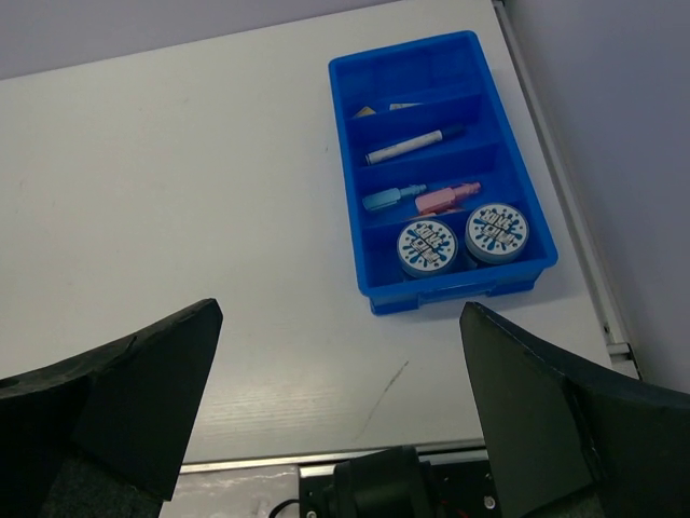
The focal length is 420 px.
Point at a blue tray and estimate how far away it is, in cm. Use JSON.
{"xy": [439, 72], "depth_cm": 60.2}
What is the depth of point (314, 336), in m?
0.50
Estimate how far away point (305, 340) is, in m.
0.50
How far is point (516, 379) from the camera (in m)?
0.10
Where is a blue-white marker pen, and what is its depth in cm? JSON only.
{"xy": [427, 139], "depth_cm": 57.2}
